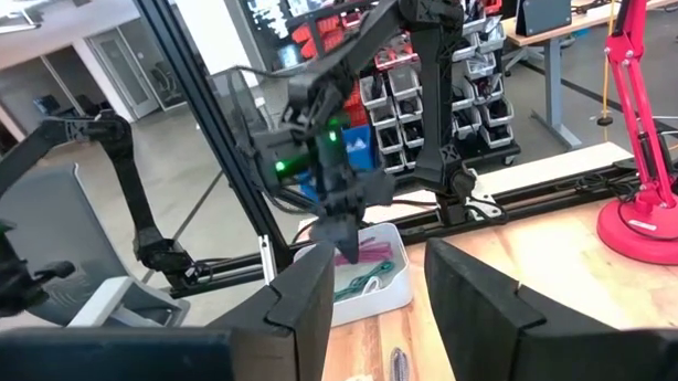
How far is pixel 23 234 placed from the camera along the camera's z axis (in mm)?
1202

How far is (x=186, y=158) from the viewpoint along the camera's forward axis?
4.703m

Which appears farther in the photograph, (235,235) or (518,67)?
(518,67)

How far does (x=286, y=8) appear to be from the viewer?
256.0 cm

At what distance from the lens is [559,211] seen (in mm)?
656

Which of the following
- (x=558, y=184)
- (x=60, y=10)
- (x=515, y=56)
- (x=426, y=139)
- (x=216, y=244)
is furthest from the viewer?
(x=60, y=10)

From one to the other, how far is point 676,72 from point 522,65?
1.355 m

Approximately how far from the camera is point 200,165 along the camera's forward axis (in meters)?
4.341

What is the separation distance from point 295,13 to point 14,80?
461.0 cm

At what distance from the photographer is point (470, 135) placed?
2.321m

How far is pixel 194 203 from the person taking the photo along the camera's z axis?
11.209 feet

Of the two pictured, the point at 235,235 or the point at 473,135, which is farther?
the point at 235,235

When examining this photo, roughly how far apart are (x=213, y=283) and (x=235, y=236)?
1.943 m

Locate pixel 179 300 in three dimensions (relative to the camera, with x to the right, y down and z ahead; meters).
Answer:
(-0.610, 0.422, 1.363)

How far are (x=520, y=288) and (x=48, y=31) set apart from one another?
633.9 centimetres

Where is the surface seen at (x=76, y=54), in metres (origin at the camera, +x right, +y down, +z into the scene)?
(-3.620, -1.873, 4.931)

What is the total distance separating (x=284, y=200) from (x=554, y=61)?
2294 mm

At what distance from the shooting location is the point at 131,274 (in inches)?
45.16

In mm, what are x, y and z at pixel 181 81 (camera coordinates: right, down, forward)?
(-245, -170, 556)

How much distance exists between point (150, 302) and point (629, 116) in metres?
1.382

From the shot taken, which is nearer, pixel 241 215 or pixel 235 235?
pixel 235 235

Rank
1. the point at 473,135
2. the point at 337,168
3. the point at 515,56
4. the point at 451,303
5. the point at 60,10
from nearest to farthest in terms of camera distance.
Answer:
the point at 451,303 < the point at 337,168 < the point at 473,135 < the point at 515,56 < the point at 60,10

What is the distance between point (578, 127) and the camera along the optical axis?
2408 millimetres
